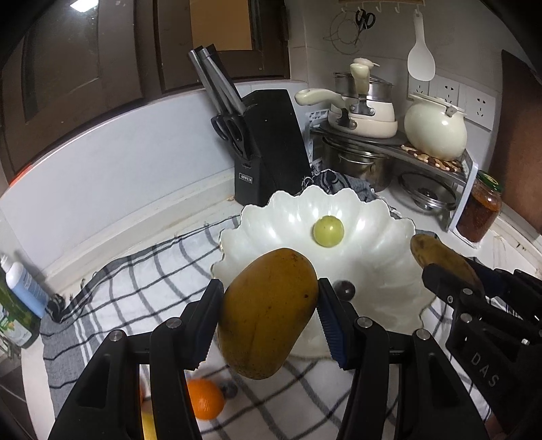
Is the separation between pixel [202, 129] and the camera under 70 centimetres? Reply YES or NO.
YES
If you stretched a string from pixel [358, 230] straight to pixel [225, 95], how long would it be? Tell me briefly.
distance from pixel [358, 230] to pixel [225, 95] is roughly 31.3 centimetres
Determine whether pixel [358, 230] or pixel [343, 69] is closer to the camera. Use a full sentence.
Of the two, pixel [358, 230] and pixel [343, 69], the one nearest the camera is pixel [358, 230].
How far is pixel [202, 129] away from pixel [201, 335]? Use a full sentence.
The actual distance between pixel [202, 129] and pixel [201, 335] is close to 39.8 centimetres.
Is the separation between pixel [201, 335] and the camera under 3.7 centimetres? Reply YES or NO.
NO
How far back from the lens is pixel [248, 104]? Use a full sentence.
The distance between the camera and pixel [248, 104] comes out to 30.1 centimetres.
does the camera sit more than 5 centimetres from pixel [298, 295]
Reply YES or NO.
YES
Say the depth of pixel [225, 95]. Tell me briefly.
The depth of pixel [225, 95] is 27.6 centimetres.
